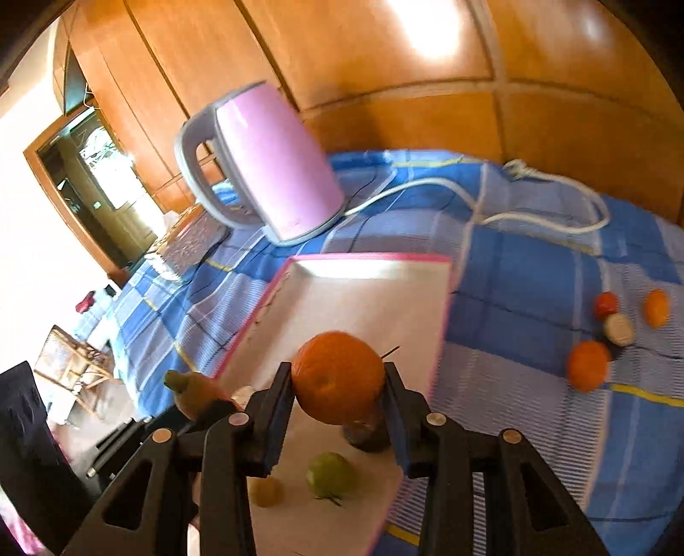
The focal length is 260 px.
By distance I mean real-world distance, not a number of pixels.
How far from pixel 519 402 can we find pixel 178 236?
0.563m

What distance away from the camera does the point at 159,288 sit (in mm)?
527

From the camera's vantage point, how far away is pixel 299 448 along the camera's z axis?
180mm

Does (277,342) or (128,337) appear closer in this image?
(277,342)

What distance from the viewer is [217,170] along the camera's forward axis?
69.4 cm

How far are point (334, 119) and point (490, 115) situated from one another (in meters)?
0.281

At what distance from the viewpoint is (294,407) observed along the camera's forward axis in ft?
0.678

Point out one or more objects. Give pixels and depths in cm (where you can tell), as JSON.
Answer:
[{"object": "green fruit", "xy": [331, 474], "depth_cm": 13.6}, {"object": "carrot", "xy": [192, 388], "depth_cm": 12.5}, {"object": "orange", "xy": [340, 377], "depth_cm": 9.6}, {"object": "red fruit", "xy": [606, 303]}]

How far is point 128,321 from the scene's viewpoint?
500mm

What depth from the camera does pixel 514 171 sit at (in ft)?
0.975

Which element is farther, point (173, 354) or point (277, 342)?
point (173, 354)

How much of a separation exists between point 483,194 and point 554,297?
18.6cm

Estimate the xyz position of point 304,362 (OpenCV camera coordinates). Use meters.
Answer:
(-0.013, 0.025, 0.102)

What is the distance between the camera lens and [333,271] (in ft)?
0.951

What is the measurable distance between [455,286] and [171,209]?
1396mm

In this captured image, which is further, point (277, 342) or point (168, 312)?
point (168, 312)

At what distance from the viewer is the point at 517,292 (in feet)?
0.660

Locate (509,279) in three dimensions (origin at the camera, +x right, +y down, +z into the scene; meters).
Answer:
(0.166, -0.018, 0.211)
